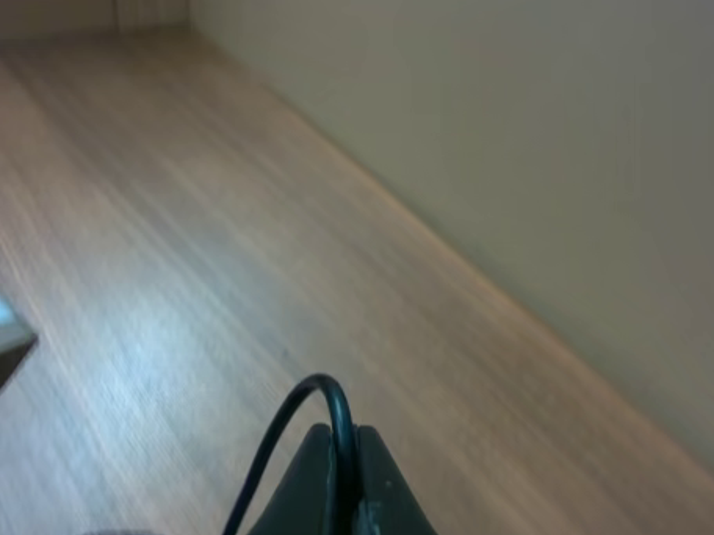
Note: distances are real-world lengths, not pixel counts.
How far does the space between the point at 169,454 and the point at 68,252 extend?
21.0 cm

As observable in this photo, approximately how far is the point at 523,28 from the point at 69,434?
0.462 meters

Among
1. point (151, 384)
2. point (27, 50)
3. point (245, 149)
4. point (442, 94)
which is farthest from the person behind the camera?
point (27, 50)

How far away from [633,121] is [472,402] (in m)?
0.253

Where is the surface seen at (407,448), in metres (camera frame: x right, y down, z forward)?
(0.038, 0.136, 0.385)

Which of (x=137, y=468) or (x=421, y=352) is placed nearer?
(x=137, y=468)

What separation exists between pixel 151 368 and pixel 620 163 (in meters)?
0.399

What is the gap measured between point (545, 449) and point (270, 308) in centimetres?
25.5

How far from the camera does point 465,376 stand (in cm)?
44.1

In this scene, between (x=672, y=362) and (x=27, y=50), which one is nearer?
(x=672, y=362)

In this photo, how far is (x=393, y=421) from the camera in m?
0.397

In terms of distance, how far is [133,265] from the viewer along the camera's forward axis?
0.444 m

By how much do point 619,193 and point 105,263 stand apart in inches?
17.19

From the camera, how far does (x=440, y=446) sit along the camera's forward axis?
0.392m

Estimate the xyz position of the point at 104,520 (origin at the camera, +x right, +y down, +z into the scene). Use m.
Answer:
(-0.156, 0.156, 0.309)

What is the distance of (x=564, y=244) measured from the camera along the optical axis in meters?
0.468

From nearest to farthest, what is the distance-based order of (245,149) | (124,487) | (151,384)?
(124,487)
(151,384)
(245,149)

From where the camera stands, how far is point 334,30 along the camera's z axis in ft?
1.886

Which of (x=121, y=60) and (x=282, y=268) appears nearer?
(x=282, y=268)

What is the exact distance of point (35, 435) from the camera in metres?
0.332

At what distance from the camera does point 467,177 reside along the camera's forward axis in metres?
0.520

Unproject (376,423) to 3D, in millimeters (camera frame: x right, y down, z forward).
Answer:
(15, 120, 393)

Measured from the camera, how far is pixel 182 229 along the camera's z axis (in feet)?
1.591
